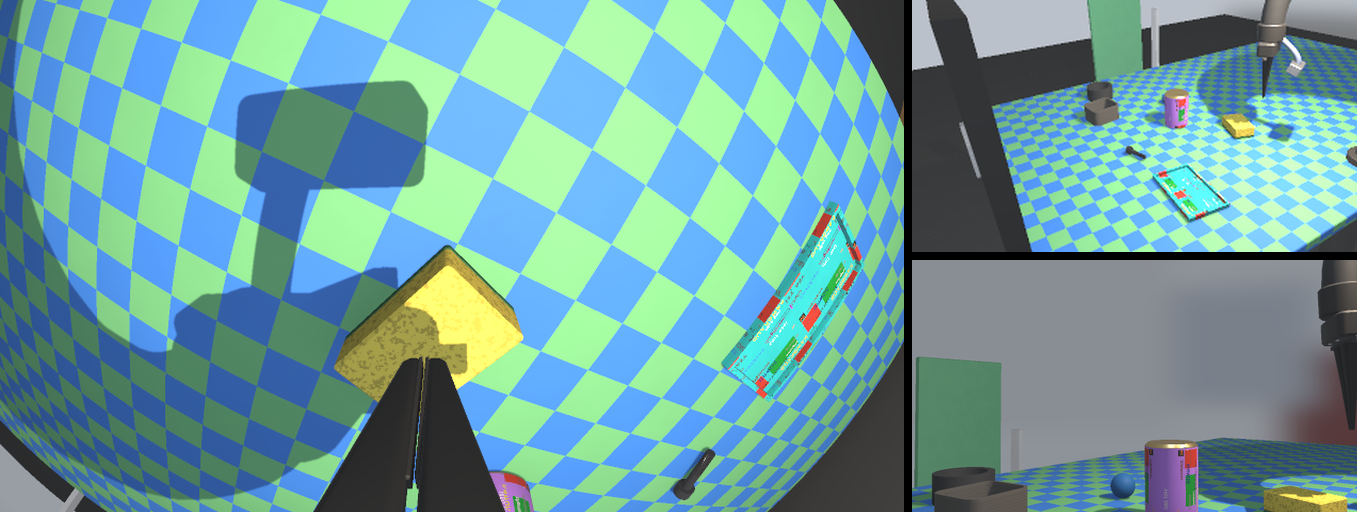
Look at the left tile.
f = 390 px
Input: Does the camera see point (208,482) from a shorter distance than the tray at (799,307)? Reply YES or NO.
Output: NO
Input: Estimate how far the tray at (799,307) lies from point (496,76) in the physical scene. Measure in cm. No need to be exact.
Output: 32cm
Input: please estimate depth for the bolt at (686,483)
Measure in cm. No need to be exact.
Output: 31cm
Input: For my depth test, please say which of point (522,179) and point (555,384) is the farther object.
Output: point (555,384)
